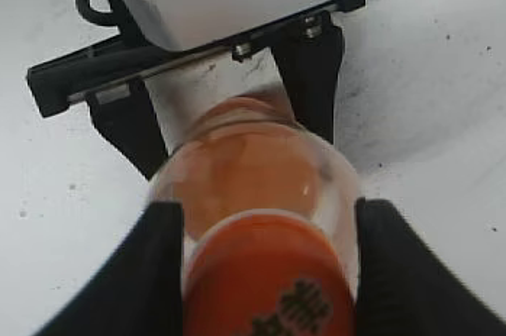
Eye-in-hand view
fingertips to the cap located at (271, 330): 0.7 in.
